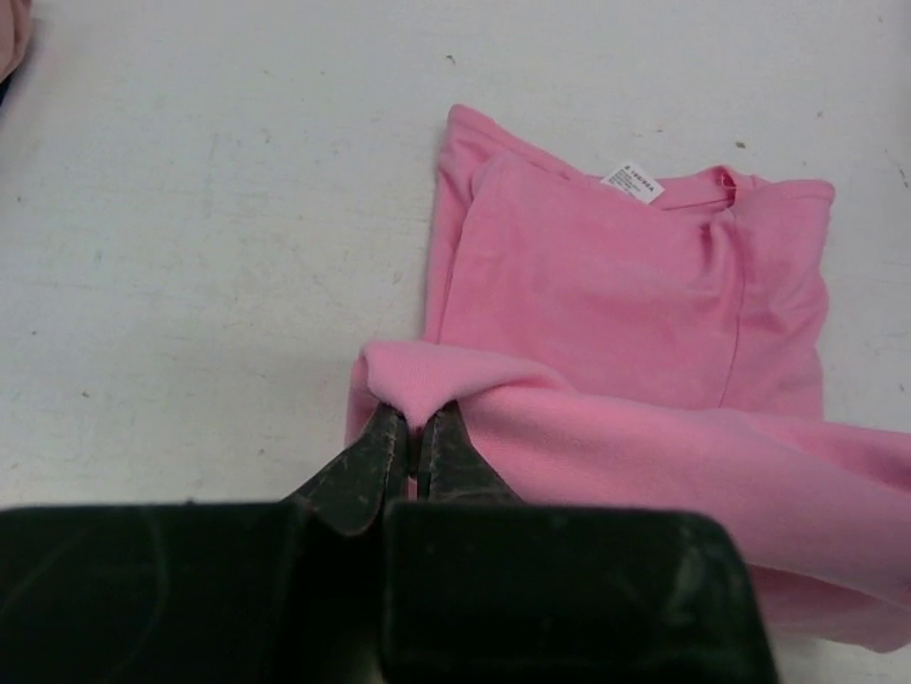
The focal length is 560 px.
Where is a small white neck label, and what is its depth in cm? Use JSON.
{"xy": [631, 178], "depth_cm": 35.0}
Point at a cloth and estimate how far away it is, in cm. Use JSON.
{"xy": [621, 342], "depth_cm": 31.0}
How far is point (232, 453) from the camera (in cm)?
27.2
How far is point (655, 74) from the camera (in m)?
0.396
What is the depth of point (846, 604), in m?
0.196
